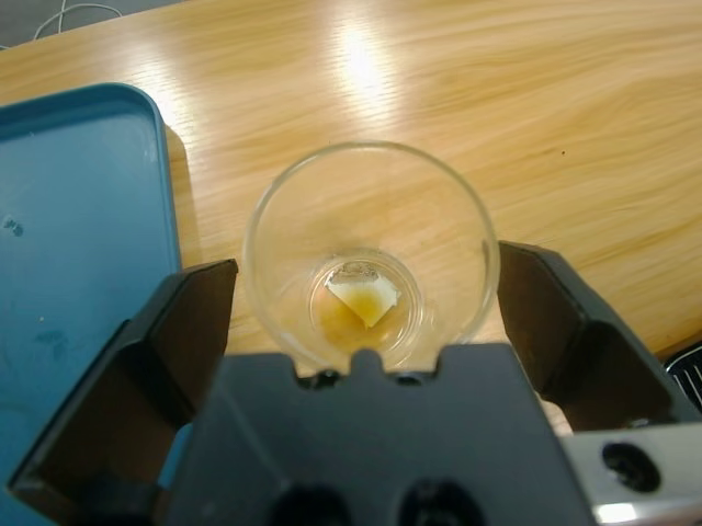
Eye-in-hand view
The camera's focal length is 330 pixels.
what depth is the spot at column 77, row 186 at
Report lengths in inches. 7.0 inches
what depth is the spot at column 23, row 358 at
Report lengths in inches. 6.0 inches
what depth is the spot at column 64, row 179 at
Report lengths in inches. 7.0 inches
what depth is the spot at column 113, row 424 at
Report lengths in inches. 2.6 inches
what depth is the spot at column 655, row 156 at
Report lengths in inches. 8.0 inches
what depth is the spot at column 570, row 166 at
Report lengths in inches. 7.8 inches
